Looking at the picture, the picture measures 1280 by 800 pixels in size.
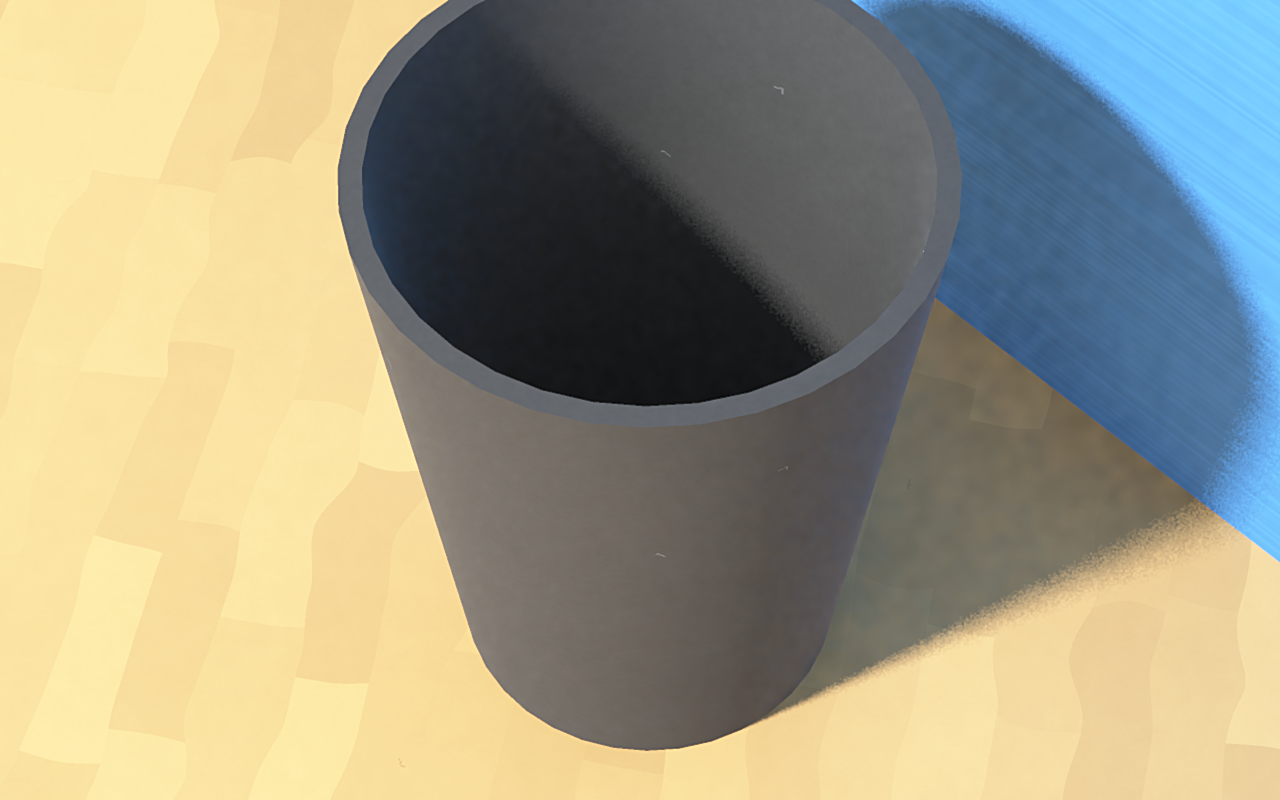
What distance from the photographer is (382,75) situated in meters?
0.42

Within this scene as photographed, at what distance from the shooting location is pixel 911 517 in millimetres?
498

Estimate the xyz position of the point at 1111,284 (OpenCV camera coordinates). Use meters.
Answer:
(0.068, -0.017, 0.482)

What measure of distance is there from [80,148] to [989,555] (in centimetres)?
16.1

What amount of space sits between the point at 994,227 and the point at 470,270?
8.5 cm

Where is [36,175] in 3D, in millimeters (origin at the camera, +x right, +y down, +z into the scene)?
(-96, -36, 536)

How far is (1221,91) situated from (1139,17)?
0.58 inches

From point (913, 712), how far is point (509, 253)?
8.7 cm

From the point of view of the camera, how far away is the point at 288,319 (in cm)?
51.9

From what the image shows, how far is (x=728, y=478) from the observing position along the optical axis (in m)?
0.40

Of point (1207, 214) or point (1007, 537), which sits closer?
point (1207, 214)

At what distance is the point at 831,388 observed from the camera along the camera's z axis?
1.298ft

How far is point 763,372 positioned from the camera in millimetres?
482

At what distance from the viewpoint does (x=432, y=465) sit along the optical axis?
42.9cm

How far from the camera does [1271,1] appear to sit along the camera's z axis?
41.7 cm

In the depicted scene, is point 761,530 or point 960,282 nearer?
point 761,530

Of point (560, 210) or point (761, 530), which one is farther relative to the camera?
point (560, 210)
